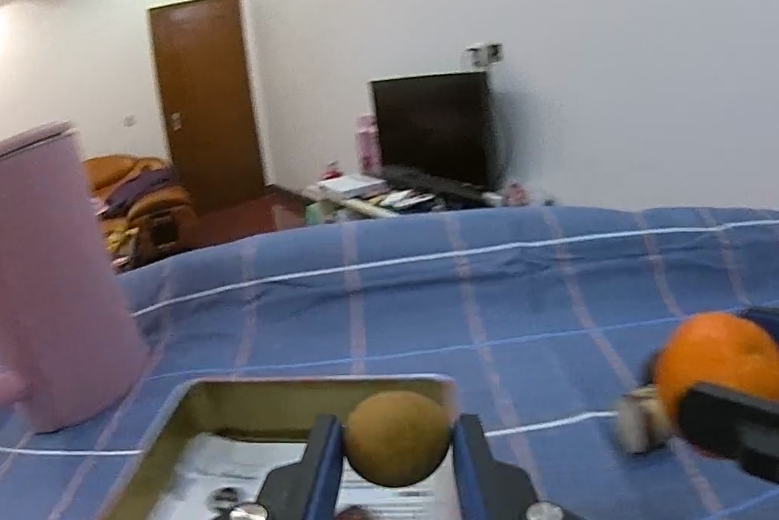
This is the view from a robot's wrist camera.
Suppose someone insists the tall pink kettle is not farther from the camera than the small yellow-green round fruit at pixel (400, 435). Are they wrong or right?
Wrong.

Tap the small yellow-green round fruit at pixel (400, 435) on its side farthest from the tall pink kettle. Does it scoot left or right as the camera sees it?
Left.

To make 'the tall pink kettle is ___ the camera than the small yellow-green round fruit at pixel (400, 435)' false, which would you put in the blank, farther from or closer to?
Closer to.

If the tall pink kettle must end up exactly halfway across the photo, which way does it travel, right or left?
Right.

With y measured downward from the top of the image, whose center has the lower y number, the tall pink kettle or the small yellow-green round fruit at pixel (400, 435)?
The tall pink kettle.

